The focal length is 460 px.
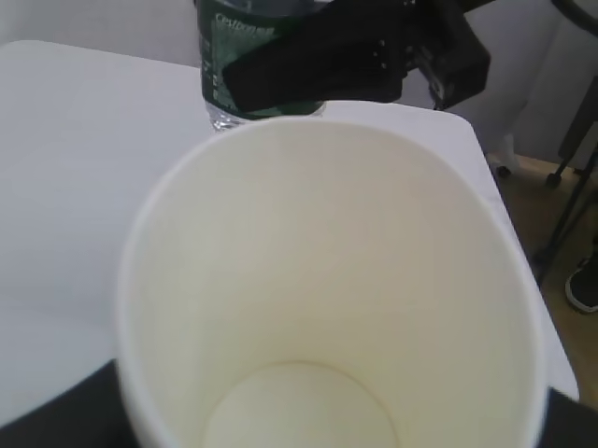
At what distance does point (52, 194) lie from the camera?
362mm

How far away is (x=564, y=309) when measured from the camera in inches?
55.21

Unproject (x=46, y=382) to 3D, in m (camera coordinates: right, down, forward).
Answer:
(-0.133, 0.091, 0.244)

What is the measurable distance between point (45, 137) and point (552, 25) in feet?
5.50

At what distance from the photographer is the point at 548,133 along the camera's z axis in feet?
6.15

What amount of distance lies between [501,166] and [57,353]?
2014 mm

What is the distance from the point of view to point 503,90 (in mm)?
1719

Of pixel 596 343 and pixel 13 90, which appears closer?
pixel 13 90

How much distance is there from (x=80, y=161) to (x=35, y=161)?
0.04 meters

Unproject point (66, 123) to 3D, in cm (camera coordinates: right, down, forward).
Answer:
(-22.2, -8.2, 44.4)

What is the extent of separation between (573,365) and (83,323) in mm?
1338

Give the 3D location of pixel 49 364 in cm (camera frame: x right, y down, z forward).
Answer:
(-13.5, 8.5, 25.2)

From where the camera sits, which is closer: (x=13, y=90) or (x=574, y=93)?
(x=13, y=90)

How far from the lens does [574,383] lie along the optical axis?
0.30 meters

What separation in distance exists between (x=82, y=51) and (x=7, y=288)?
393 mm

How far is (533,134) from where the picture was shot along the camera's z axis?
1875 mm

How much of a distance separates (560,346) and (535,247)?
140.5 centimetres

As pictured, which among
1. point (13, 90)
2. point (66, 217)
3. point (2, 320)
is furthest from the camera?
point (13, 90)

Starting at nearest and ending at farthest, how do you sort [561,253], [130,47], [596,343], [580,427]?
[580,427] → [130,47] → [596,343] → [561,253]

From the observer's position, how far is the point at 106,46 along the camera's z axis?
702 mm

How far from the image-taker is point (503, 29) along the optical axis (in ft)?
5.12

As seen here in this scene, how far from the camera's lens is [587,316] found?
1.39m
